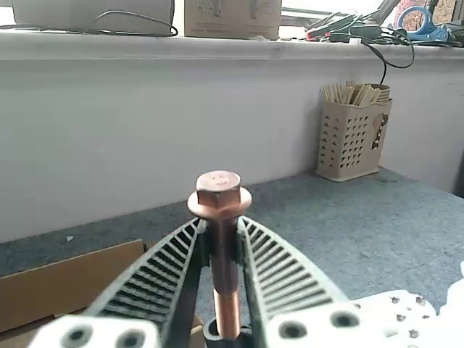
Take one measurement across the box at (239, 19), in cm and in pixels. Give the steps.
True size ≈ 17.0 cm
Edge pixels: (184, 19), (280, 19)
Size in the image = 280 − 184 = 96 px
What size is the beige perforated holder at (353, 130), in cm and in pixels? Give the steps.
True size ≈ 15.9 cm
Edge pixels: (349, 179), (357, 106)
Size in the image = √((357 − 349)² + (179 − 106)²) = 73 px
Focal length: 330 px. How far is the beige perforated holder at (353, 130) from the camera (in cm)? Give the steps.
Distance from the camera = focal length × true size / size in the image = 330 × 15.9 / 73 = 71.9 cm
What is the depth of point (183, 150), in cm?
54.1
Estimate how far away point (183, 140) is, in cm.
53.6
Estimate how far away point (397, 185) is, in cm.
67.3
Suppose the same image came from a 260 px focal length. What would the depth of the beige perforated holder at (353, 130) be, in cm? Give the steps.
Distance from the camera = focal length × true size / size in the image = 260 × 15.9 / 73 = 56.6 cm
